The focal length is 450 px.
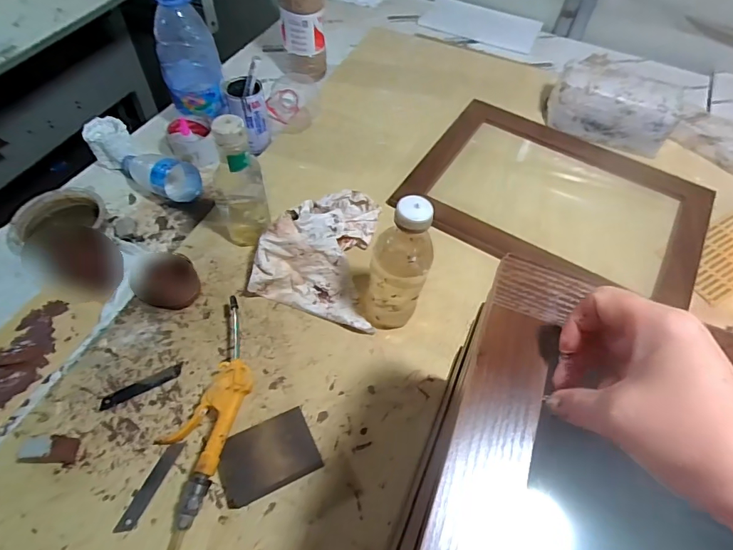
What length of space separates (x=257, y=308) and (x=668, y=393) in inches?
20.23

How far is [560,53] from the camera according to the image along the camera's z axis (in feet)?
3.573

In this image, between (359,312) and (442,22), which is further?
(442,22)

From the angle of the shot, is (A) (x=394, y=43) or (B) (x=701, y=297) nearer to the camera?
(B) (x=701, y=297)

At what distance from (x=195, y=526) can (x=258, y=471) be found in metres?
0.080

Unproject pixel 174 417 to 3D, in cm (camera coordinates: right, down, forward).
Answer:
(-23.0, 17.1, 53.7)

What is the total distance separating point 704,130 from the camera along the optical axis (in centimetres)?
86.3

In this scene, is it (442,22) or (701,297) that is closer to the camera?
(701,297)

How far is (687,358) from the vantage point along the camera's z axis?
0.207m

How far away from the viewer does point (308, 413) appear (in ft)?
1.791

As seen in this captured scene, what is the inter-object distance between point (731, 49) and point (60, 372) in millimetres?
1488

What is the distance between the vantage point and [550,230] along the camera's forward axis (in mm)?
749

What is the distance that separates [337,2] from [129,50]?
0.937m

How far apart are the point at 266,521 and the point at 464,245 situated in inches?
17.88

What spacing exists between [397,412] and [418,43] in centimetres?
90.7

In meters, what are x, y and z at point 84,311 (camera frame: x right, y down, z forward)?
(-0.385, 0.050, 0.611)

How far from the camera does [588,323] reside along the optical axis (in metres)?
0.263

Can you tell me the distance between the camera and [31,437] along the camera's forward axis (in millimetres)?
497

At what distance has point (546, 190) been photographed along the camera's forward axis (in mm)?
803

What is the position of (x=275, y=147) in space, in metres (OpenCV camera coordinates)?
(-0.168, -0.234, 0.824)

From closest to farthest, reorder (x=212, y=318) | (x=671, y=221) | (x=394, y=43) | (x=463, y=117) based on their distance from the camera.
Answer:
1. (x=212, y=318)
2. (x=671, y=221)
3. (x=463, y=117)
4. (x=394, y=43)

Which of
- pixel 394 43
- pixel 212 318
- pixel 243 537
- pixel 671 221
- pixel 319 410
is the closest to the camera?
pixel 243 537

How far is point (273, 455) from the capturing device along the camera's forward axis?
49.0 centimetres
